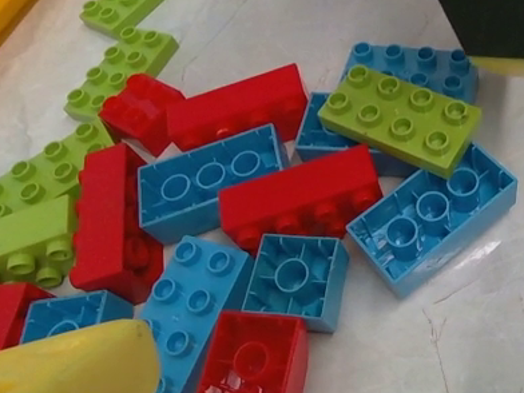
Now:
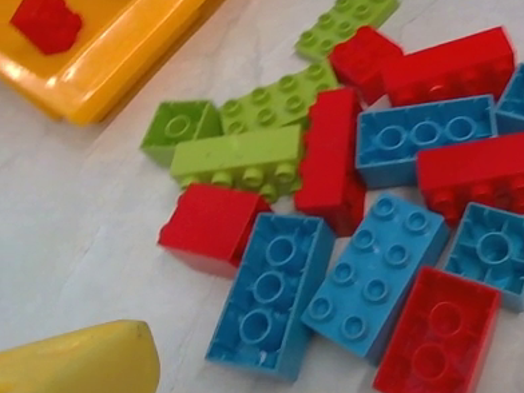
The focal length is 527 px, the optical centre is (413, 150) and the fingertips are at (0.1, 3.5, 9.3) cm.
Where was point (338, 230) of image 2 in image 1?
[135, 295]
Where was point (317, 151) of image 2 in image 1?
[91, 219]
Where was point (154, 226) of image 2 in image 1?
out of view
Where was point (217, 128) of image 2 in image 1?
out of view
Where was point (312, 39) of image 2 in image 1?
[82, 97]
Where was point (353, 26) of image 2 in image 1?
[125, 76]
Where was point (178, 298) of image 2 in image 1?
out of view
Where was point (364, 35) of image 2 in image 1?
[136, 84]
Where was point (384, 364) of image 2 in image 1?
out of view
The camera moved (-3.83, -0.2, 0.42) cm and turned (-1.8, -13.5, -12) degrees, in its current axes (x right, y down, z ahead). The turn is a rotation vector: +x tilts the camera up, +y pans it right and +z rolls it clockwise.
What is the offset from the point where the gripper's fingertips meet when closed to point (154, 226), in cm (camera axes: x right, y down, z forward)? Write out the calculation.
Match in image 1: out of view, so can't triangulate
Estimated depth ≈ 26.8 cm
Right of the camera = (x − centre x) × depth / focal length = (154 − 413) × 26.8 / 527 = -13.2 cm
Down from the camera = (y − centre y) × depth / focal length = (226 − 150) × 26.8 / 527 = 3.9 cm
Offset = (right, down, depth) − fingertips = (-13.2, 3.9, 26.8) − (0.1, 3.5, 9.3) = (-13.3, 0.4, 17.5) cm
Between the fingers? no
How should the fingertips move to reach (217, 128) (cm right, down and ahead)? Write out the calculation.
Match in image 1: out of view, so can't triangulate
Estimated depth ≈ 27.7 cm
Right of the camera = (x − centre x) × depth / focal length = (217 − 413) × 27.7 / 527 = -10.3 cm
Down from the camera = (y − centre y) × depth / focal length = (128 − 150) × 27.7 / 527 = -1.2 cm
Offset = (right, down, depth) − fingertips = (-10.3, -1.2, 27.7) − (0.1, 3.5, 9.3) = (-10.4, -4.7, 18.4) cm
Between the fingers? no
